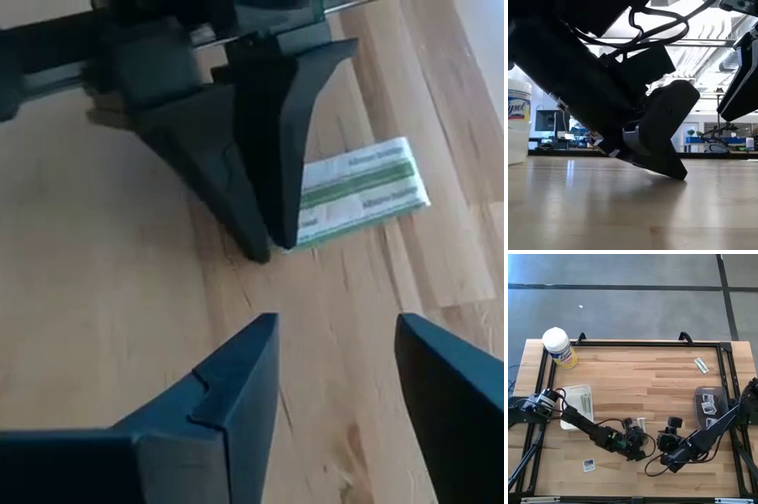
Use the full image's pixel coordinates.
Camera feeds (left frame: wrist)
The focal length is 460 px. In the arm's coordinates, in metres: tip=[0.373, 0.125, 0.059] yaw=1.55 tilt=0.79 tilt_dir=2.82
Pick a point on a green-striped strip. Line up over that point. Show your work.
Green-striped strip: at (361, 189)
Spot straight below the gripper: (276, 370)
Error right in the image ≈ 0.038 m
Error up in the image ≈ 0.085 m
Image right, in the arm's axes = (cos(yaw), sin(yaw)) = (cos(1.55), sin(1.55)) = (0.021, 1.000)
Image up, in the arm's axes = (-sin(yaw), cos(yaw)) = (-1.000, 0.021)
Move = error right * image right + error up * image up = 0.038 * (0.021, 1.000) + 0.085 * (-1.000, 0.021) = (-0.084, 0.040) m
Target = tip + move = (0.373, 0.125) + (-0.084, 0.040) = (0.289, 0.165) m
Distance to move = sqrt((-0.084)^2 + 0.040^2) = 0.093 m
Already lined up (within 0.02 m)? 0.093 >= 0.02, so no
